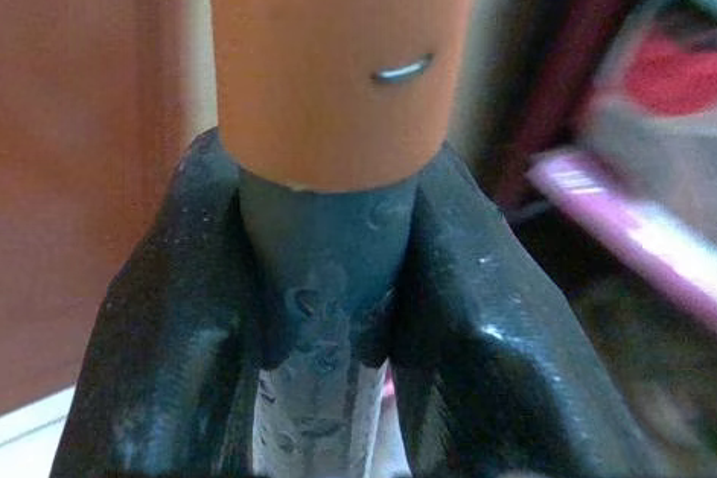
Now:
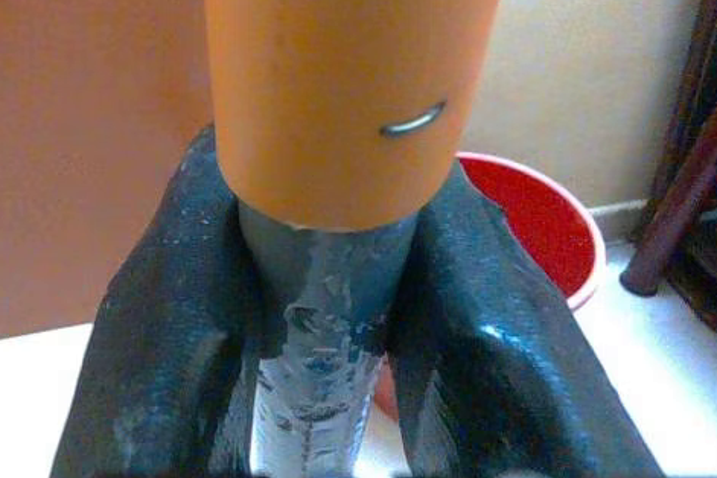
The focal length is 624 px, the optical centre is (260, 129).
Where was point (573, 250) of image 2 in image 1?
hidden
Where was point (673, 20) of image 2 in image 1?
[467, 62]
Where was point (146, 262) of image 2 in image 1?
on the gripper
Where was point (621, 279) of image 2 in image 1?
hidden
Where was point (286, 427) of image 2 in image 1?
on the gripper
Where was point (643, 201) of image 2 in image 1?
hidden
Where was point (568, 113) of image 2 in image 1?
hidden
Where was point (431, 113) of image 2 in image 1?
moved
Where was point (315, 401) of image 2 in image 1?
on the gripper
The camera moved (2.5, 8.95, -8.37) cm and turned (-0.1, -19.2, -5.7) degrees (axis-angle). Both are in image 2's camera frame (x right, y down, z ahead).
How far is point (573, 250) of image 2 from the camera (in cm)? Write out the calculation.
Match in image 1: hidden, so can't triangulate
Estimated depth ≈ 75.1 cm
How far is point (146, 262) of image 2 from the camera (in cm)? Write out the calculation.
Match in image 1: it moves with the camera, so can't triangulate
Estimated depth ≈ 6.5 cm
